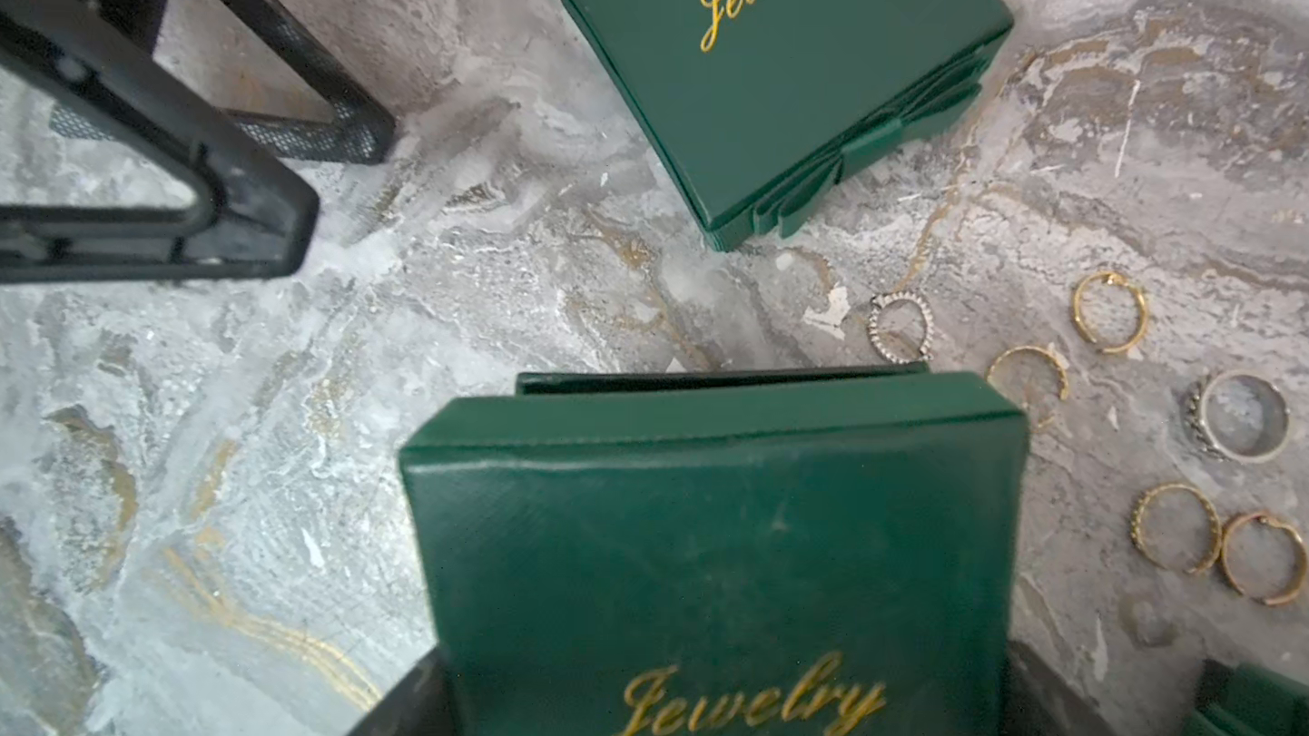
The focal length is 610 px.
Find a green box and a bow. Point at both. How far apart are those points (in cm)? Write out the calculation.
Green box: pixel (717, 594), depth ≈ 8.0 cm
Bow: pixel (874, 147), depth ≈ 14.5 cm
Offset across the image ≈ 8.1 cm
Depth offset = 14.5 − 8.0 = 6.5 cm
Total distance = √(offset across the image² + depth offset²) = √(8.1² + 6.5²) = 10.4 cm
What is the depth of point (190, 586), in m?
0.177
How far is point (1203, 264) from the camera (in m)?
0.163
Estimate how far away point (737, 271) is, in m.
0.175
